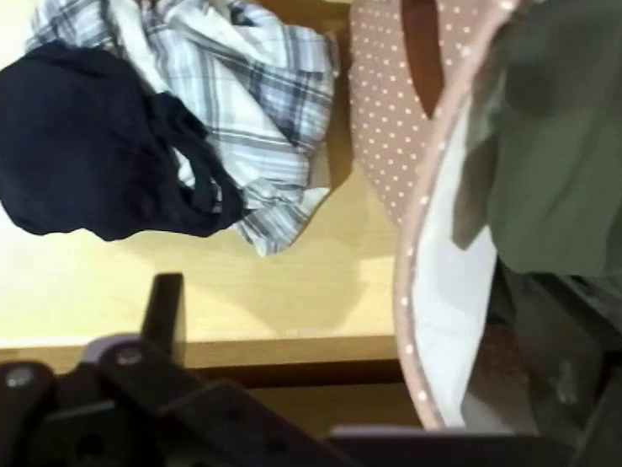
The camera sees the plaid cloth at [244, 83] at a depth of 605 mm.
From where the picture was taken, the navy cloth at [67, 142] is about 622 mm away.
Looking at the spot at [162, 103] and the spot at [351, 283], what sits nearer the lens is the spot at [162, 103].
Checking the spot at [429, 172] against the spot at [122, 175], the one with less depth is the spot at [429, 172].
